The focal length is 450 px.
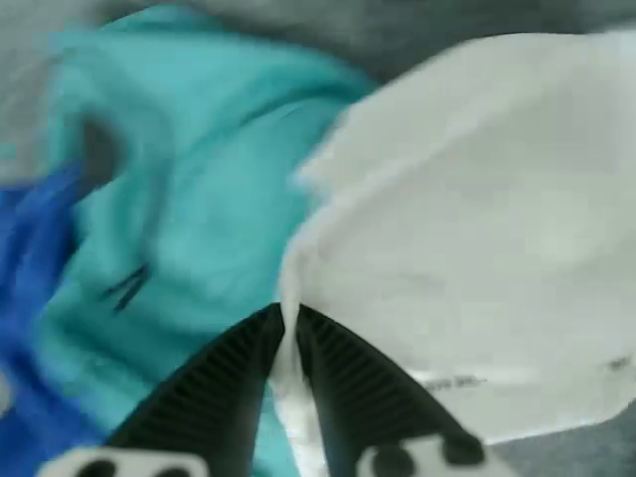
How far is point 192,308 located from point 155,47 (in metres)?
0.10

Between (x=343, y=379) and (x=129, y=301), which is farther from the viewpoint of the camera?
(x=129, y=301)

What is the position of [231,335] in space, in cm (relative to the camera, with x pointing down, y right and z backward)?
(2.4, -2.1, -11.1)

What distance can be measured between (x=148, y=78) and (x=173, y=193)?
0.157ft

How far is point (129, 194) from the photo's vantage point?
0.17 meters

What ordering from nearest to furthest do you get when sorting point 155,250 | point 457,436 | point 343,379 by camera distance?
point 457,436, point 343,379, point 155,250

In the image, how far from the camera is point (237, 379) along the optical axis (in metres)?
0.10

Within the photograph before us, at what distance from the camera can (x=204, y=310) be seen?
173mm

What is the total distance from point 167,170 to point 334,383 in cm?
11.3

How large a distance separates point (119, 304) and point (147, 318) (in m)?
0.01

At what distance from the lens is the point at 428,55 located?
0.20 meters

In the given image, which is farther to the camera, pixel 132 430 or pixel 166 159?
pixel 166 159

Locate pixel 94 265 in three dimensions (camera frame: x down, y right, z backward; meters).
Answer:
(0.010, -0.083, -0.168)

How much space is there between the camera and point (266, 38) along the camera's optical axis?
0.21m

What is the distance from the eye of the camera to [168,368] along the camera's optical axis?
0.555 feet

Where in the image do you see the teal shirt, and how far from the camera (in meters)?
(189, 198), 0.172 meters

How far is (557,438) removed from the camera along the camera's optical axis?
0.22m

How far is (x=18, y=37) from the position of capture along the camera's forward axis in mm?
231

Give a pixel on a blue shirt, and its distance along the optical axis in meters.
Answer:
(31, 299), 0.181 meters
